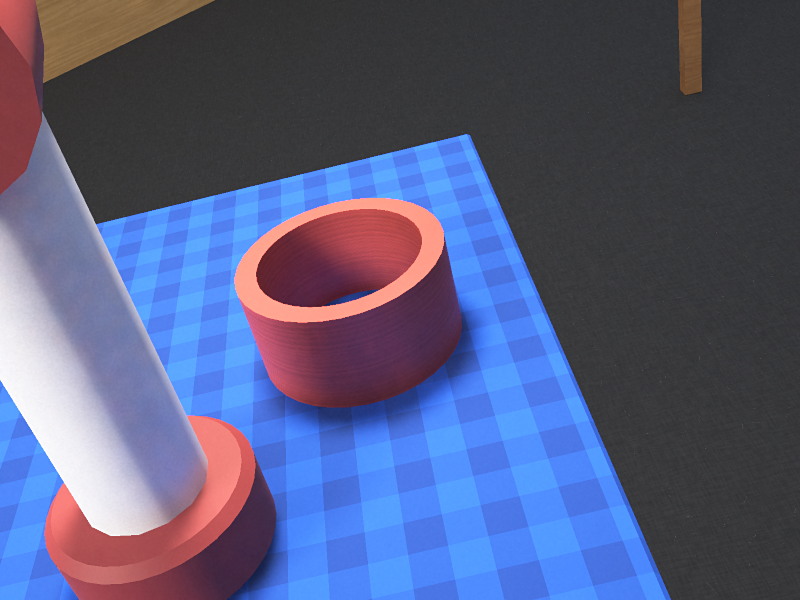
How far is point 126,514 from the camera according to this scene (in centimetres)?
30.1

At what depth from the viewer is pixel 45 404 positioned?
0.892ft

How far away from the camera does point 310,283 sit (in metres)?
0.45

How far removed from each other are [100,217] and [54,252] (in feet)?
7.27

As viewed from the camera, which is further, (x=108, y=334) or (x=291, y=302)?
(x=291, y=302)

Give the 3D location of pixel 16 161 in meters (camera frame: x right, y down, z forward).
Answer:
(-0.094, -0.034, 0.220)

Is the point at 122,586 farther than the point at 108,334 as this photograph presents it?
Yes

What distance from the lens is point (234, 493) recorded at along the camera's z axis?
31.4 centimetres

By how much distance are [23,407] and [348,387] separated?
0.14 metres

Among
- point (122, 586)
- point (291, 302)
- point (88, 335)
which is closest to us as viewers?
point (88, 335)

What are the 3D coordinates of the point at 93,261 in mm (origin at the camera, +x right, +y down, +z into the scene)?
(-90, -11, 263)

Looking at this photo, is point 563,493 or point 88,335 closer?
point 88,335

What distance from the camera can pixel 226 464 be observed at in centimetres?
32.6

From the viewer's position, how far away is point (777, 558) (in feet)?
3.78

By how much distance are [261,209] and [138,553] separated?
0.946ft

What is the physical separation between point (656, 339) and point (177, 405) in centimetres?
132.7

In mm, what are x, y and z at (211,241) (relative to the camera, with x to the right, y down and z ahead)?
(-112, -35, 532)

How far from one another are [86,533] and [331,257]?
183 millimetres

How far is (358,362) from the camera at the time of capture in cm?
37.5

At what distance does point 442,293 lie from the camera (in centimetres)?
38.8

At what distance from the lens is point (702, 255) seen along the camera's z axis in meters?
1.69

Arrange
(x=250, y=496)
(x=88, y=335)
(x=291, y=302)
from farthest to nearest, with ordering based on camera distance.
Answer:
(x=291, y=302) → (x=250, y=496) → (x=88, y=335)

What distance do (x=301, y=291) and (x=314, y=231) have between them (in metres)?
0.03
